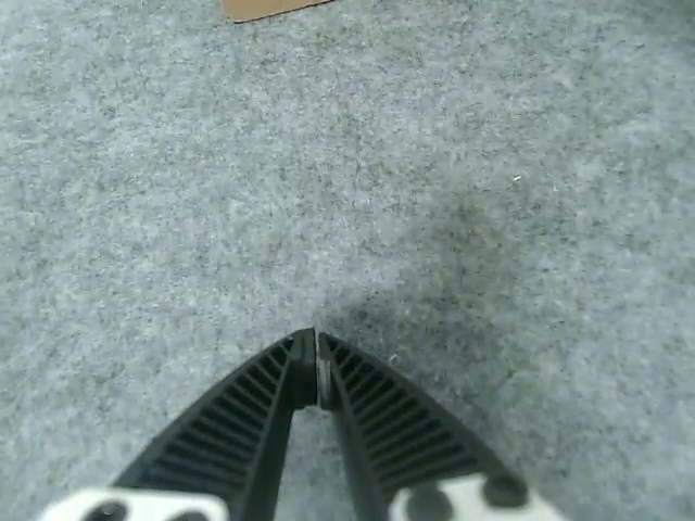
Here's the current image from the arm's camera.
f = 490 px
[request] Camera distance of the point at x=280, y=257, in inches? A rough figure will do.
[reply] I'd say 7 inches.
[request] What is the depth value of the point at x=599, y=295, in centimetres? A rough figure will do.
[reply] Maybe 17 centimetres.
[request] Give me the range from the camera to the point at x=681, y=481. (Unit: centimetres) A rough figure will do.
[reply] Maybe 15 centimetres.
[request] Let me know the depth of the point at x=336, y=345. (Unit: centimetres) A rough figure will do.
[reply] It's 13 centimetres away.
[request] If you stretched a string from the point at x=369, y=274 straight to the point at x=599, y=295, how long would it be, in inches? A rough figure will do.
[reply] Estimated: 3 inches.
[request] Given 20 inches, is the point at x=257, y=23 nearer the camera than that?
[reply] Yes
